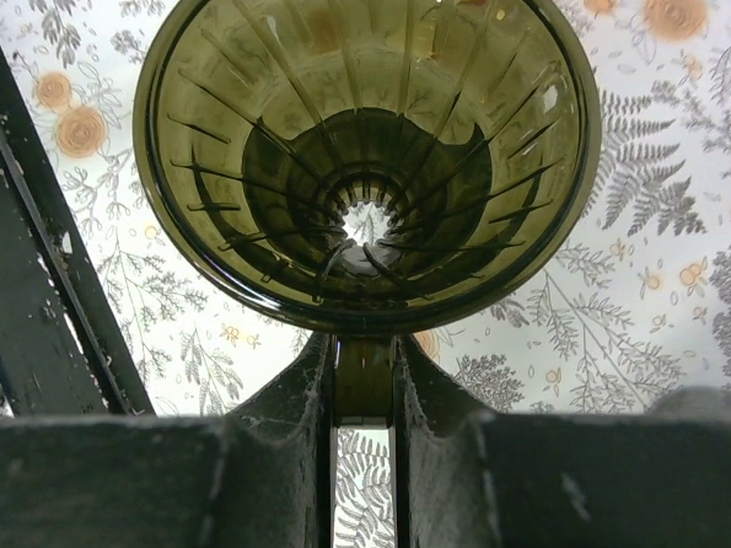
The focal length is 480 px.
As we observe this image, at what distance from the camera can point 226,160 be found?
0.453 ft

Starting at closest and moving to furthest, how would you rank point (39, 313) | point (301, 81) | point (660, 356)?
point (301, 81)
point (660, 356)
point (39, 313)

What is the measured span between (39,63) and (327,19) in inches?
13.58

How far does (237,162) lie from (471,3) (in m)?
0.08

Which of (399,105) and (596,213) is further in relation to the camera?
(596,213)

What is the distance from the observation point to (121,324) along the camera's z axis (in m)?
0.34

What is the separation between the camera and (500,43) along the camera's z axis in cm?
12.6

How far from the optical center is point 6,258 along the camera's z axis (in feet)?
1.15

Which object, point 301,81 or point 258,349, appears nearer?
point 301,81

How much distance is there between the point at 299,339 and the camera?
33.7cm

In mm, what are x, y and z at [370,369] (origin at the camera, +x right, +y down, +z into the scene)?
(1, 21, 108)

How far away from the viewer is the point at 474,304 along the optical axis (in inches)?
3.89

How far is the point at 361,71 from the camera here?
150 mm

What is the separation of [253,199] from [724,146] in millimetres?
353

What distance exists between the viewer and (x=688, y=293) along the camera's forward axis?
32.8cm

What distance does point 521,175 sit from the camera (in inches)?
5.00

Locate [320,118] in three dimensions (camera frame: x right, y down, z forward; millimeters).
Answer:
(-15, -52, 161)

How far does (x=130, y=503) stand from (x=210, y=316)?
32.6 cm

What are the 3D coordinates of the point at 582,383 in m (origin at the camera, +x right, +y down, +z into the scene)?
(0.148, 0.075, 0.325)

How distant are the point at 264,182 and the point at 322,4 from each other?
5.4cm

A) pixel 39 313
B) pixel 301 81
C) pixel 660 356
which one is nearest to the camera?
pixel 301 81

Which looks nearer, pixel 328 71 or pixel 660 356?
pixel 328 71
